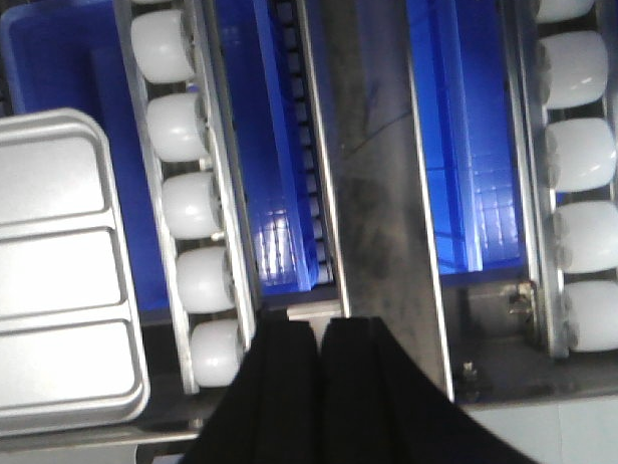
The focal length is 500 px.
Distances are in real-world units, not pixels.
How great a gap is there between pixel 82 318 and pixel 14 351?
0.037 m

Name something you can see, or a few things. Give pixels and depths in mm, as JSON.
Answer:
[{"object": "roller track", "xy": [189, 204], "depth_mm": 220}, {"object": "tray", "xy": [53, 274], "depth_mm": 230}]

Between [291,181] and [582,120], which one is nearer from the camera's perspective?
[582,120]

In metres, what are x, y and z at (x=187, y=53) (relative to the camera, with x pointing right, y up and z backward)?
(-0.052, 0.076, -0.211)

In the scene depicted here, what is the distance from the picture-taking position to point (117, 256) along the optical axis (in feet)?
0.744

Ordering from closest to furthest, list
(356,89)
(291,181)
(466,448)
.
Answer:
(466,448) < (356,89) < (291,181)

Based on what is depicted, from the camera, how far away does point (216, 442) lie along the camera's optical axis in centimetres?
7.6

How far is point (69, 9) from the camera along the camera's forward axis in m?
0.544

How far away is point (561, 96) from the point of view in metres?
0.209

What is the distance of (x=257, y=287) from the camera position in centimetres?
23.9

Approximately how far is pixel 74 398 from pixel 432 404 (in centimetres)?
20.6

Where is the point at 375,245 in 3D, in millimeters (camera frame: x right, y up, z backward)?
(27, -5, -199)

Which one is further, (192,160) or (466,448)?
(192,160)

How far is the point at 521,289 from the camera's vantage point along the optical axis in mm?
233

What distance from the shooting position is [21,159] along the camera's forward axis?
0.734ft

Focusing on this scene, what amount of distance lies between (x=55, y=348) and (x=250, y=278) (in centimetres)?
9.6

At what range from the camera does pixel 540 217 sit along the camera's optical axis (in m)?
0.222

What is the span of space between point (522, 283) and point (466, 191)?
0.279 meters
